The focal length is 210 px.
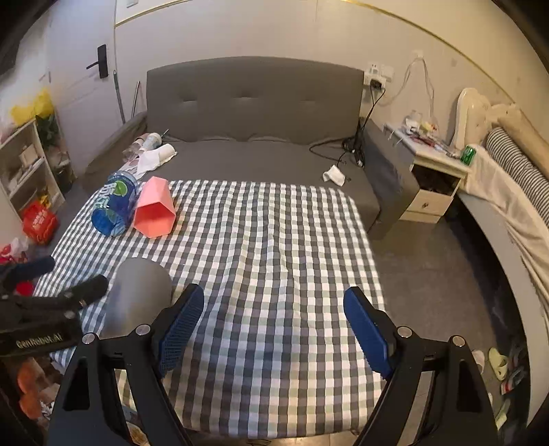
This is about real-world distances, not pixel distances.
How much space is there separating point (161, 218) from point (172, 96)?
3.148ft

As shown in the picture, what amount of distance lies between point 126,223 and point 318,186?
0.640 metres

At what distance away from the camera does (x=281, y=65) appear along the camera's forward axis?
2.574 feet

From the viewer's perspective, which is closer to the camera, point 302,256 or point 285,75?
point 302,256

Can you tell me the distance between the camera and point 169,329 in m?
0.070

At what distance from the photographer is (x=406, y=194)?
63.2 cm

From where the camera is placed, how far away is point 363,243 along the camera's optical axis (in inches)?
12.16

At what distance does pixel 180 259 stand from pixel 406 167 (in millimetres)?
807

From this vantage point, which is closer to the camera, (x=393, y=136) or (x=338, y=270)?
(x=338, y=270)

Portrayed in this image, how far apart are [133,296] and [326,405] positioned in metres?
0.216

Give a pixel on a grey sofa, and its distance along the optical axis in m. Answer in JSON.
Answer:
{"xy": [254, 113], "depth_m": 0.932}

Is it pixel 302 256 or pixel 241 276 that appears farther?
pixel 302 256

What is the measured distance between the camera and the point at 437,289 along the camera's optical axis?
0.787 meters

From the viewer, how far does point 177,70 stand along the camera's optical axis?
779mm

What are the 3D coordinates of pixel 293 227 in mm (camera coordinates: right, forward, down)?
(28, 324, -5)

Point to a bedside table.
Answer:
(436, 171)

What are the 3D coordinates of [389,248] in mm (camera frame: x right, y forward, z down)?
(578, 948, 90)

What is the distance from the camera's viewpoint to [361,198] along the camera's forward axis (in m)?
0.744

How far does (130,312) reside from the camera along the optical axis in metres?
0.144

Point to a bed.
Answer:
[515,191]
